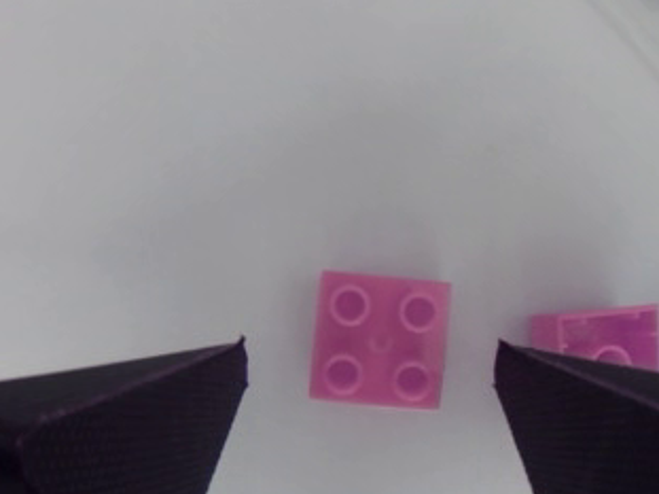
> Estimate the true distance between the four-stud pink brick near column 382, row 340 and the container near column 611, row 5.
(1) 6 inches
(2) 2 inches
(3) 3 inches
(1)
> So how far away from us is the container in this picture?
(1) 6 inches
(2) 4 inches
(1)
